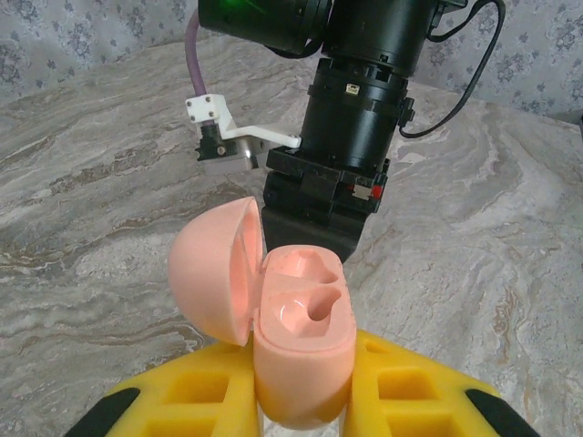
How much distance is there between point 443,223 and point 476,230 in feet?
0.108

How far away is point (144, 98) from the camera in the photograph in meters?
0.497

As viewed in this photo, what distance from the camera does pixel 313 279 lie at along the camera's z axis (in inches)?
3.70

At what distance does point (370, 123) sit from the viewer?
202mm

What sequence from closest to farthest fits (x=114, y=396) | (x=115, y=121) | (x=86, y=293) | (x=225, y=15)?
(x=114, y=396) < (x=225, y=15) < (x=86, y=293) < (x=115, y=121)

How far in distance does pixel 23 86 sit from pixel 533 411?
26.73 inches

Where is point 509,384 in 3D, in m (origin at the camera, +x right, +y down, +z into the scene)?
(0.148, 0.115, 0.245)

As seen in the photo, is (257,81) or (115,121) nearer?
(115,121)

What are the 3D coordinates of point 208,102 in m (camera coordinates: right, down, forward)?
(-0.055, -0.073, 0.223)

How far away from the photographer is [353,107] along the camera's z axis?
0.199 m

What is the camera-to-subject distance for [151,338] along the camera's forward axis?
0.824ft

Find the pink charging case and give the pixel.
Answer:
(303,332)

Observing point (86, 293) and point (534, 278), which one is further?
point (534, 278)

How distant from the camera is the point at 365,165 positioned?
0.212m

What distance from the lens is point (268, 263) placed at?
0.088 m

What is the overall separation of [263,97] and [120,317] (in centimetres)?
36.9

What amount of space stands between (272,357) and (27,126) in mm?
508

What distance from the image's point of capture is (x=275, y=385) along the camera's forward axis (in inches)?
2.55
